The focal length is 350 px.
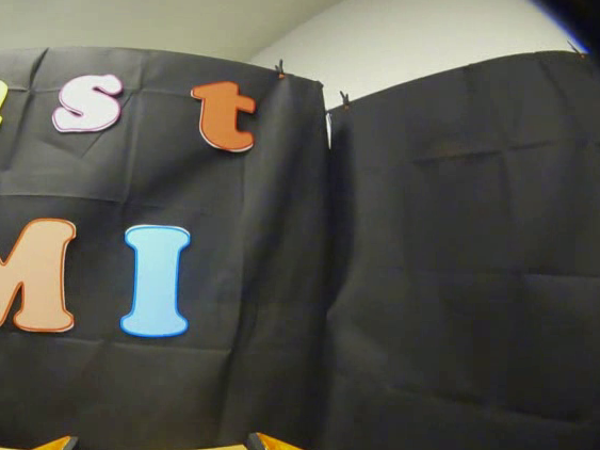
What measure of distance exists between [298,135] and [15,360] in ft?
3.42

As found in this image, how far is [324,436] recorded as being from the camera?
0.84m

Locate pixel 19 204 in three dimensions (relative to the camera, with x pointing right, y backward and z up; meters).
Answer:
(-0.624, -0.628, 0.096)

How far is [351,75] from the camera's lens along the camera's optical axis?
149.8 cm

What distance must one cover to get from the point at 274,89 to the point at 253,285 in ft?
2.43

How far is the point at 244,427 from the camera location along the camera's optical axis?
748 millimetres

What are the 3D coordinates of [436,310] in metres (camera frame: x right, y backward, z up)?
(0.341, -0.781, -0.197)

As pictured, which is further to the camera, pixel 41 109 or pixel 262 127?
pixel 262 127

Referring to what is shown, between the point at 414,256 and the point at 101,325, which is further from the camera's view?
the point at 414,256

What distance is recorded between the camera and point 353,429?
794 mm

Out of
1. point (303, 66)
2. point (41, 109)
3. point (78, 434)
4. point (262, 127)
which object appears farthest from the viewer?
point (303, 66)

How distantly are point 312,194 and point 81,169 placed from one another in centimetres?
62.8

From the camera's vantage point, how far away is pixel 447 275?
0.79 metres

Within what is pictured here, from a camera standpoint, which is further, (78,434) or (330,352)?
(330,352)

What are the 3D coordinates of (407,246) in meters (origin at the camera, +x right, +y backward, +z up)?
(0.284, -0.892, -0.046)

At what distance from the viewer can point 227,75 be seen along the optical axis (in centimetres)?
104.9

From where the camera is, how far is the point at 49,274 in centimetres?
62.3

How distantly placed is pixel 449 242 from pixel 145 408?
84.7 centimetres

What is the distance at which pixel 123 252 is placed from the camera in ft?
2.39

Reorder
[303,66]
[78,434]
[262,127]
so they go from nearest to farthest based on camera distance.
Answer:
[78,434] → [262,127] → [303,66]

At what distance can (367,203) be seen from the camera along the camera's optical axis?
3.351 ft

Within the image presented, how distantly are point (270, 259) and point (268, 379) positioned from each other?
1.134 feet

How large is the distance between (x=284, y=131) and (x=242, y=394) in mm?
827
